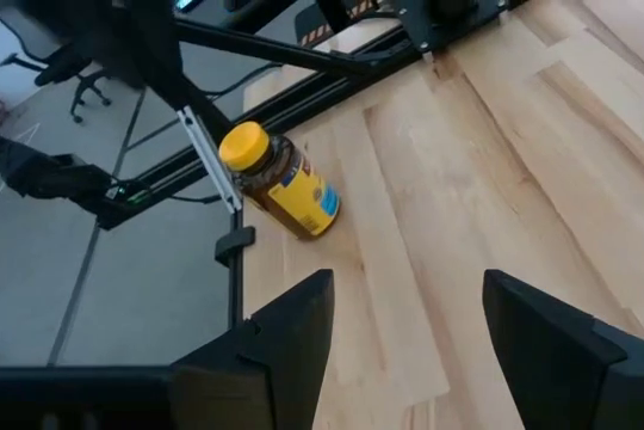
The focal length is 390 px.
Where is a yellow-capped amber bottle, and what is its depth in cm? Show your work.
Location: (277, 179)
Edge pixels: (231, 131), (327, 227)
Apparent span = sqrt((327 - 231)^2 + (227 - 131)^2) = 136 px
Actual span: about 13.9 cm
Depth = focal length * actual span / apparent span = 390 * 13.9 / 136 = 39.9 cm
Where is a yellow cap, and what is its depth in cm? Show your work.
Location: (245, 142)
Edge pixels: (226, 164), (261, 129)
Apparent span = sqrt((261 - 226)^2 + (164 - 129)^2) = 49 px
Actual span: about 4.5 cm
Depth = focal length * actual span / apparent span = 390 * 4.5 / 49 = 35.8 cm
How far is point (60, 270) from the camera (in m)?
2.386
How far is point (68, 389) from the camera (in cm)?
3.5
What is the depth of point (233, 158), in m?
0.349
